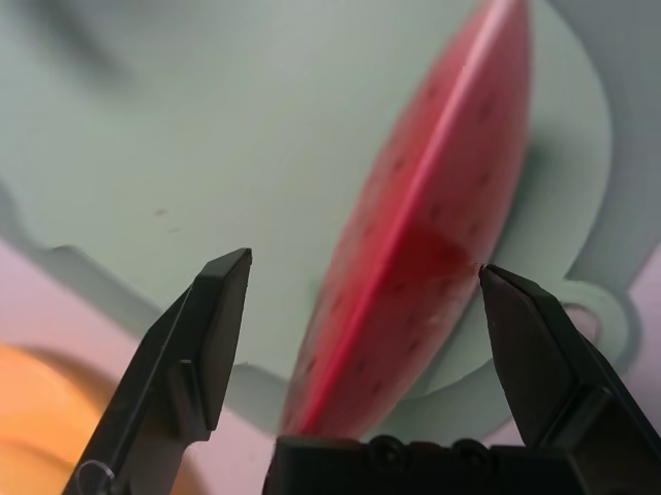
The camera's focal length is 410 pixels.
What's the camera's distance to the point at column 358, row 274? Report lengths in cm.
10.3
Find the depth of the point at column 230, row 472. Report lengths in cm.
19.6
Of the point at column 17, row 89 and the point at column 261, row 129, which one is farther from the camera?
point at column 17, row 89
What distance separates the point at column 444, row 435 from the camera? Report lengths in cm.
15.8
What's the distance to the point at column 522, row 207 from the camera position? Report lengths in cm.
13.6
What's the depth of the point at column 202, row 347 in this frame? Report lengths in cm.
8.2
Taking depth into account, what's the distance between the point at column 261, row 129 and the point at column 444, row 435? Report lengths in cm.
14.1
